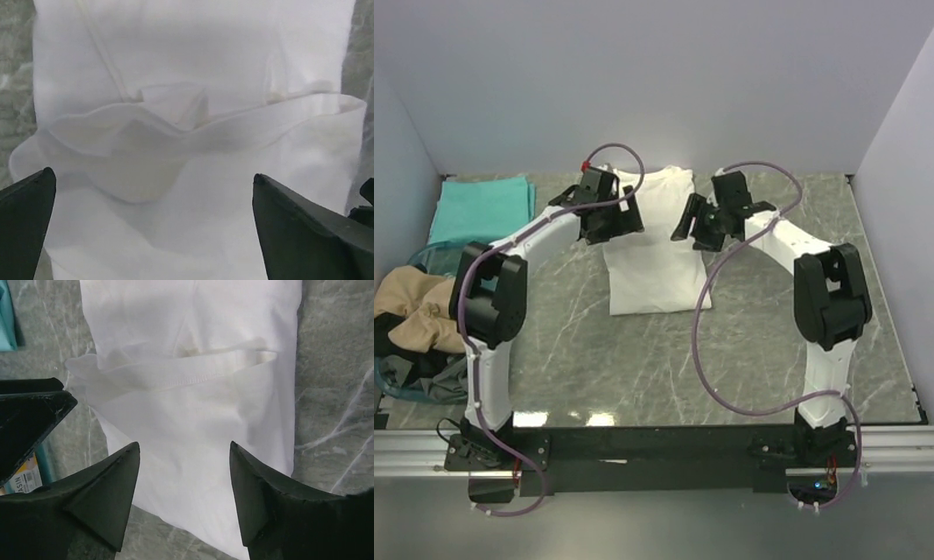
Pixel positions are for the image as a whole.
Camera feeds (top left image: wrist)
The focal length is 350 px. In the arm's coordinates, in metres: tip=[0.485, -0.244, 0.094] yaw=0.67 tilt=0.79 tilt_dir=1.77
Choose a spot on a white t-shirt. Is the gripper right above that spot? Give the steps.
White t-shirt: pixel (194, 32)
Spot straight below the gripper: (108, 145)
Gap right in the image: about 0.059 m
Gap up in the image: about 0.071 m
Image right, in the arm's axes = (cos(yaw), sin(yaw)) = (cos(0.67), sin(0.67)) = (0.784, 0.621)
Image up, in the arm's axes = (-sin(yaw), cos(yaw)) = (-0.621, 0.784)
Move = gap right * image right + gap up * image up = 0.059 * (0.784, 0.621) + 0.071 * (-0.621, 0.784) = (0.002, 0.092) m
Goal = tip + move = (0.485, -0.244) + (0.002, 0.092) = (0.487, -0.152) m
Length of the move = sqrt(0.002^2 + 0.092^2) = 0.092 m
Lined up (within 0.02 m)? 0.092 >= 0.02, so no
